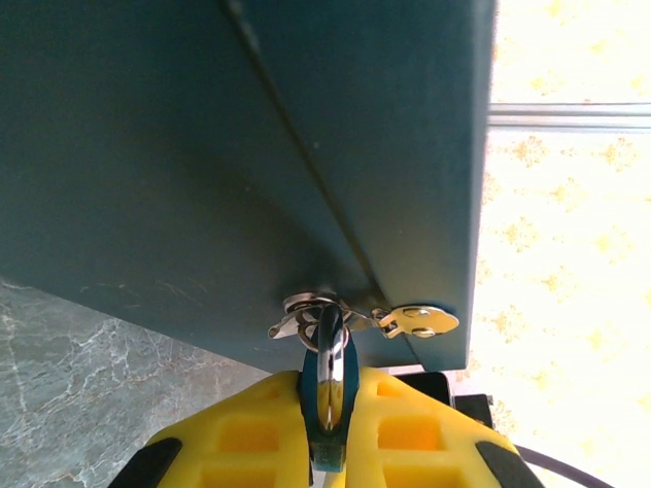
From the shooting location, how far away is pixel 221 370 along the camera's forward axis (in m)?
0.193

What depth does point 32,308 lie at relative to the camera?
106 mm

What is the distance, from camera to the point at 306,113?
42 millimetres

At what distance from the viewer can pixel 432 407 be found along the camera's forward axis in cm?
7.5

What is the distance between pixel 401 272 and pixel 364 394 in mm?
27

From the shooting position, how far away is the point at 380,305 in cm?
8.6

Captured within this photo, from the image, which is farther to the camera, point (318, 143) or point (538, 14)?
point (538, 14)

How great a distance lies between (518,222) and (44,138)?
68.6 centimetres

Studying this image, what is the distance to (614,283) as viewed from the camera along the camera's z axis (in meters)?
0.580

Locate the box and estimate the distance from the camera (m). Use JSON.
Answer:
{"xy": [204, 152], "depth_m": 0.050}

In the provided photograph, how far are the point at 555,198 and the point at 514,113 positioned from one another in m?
0.154

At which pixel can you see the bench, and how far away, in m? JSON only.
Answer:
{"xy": [59, 380], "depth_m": 0.116}

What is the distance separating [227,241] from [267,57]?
3.9 centimetres

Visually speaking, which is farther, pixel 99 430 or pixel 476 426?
pixel 99 430

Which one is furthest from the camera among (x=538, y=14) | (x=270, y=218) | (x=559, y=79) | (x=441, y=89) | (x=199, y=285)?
(x=559, y=79)

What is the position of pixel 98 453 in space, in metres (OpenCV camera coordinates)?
(-0.075, 0.069, 0.131)

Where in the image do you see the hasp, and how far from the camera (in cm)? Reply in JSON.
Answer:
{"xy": [304, 303], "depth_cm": 8.6}

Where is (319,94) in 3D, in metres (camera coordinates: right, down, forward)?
(-0.001, -0.015, 0.040)

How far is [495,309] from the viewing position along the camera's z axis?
62.2cm

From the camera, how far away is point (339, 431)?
7.6 cm

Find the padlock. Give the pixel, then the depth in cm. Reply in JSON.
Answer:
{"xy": [329, 353], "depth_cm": 7.5}

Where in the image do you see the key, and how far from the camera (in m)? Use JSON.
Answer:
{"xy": [419, 322], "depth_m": 0.088}
